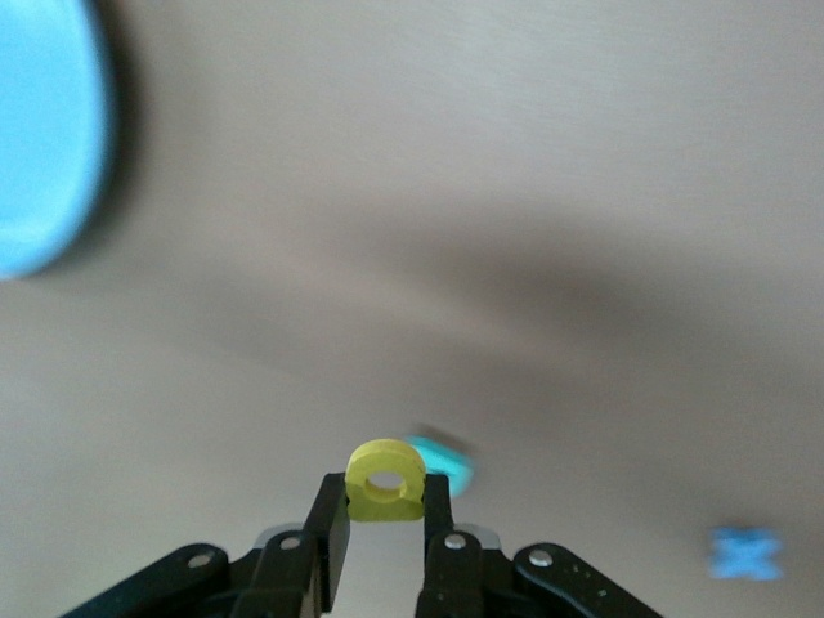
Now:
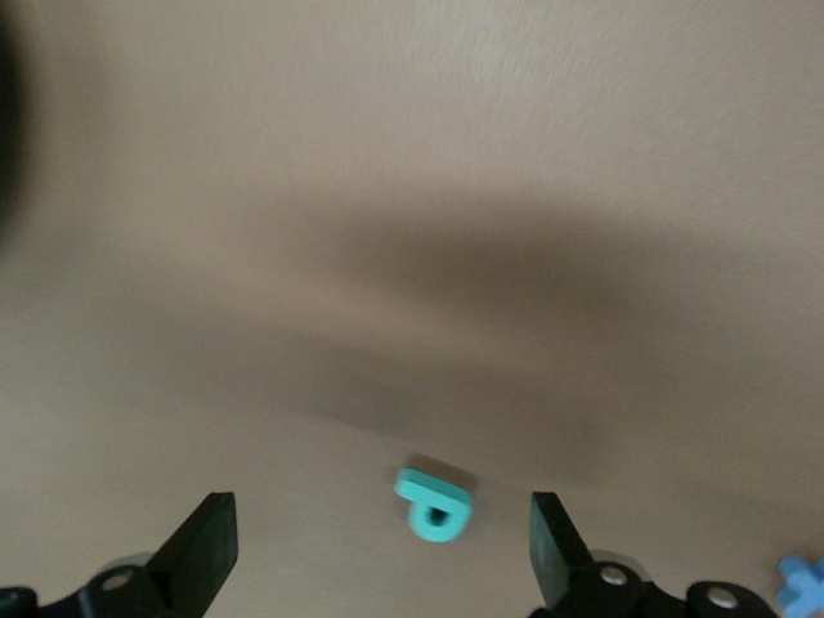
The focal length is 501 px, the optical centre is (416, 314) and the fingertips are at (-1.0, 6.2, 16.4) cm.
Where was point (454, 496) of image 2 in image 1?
[456, 461]
